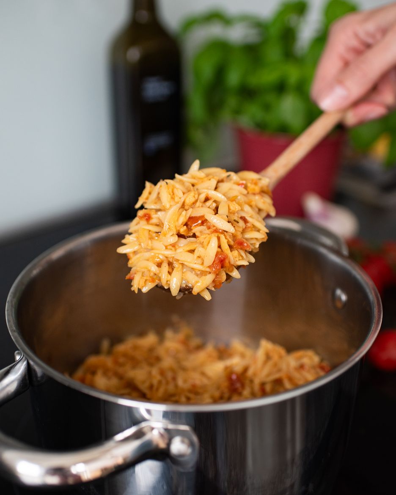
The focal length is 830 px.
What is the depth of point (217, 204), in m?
0.485
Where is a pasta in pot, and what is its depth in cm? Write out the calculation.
Location: (197, 369)
Edges: (78, 369), (328, 369)
Apparent size = 328 − 78 = 250 px
True size ≈ 16.5 cm
Distance = focal length × true size ÷ apparent size = 830 × 16.5 ÷ 250 = 54.8 cm
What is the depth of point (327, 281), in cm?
52.3
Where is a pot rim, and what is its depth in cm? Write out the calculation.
Location: (177, 407)
Edges: (5, 315), (364, 351)
Apparent size = √((364 − 5)² + (351 − 315)²) = 361 px
True size ≈ 18.1 cm
Distance = focal length × true size ÷ apparent size = 830 × 18.1 ÷ 361 = 41.6 cm
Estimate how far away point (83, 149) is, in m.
0.721
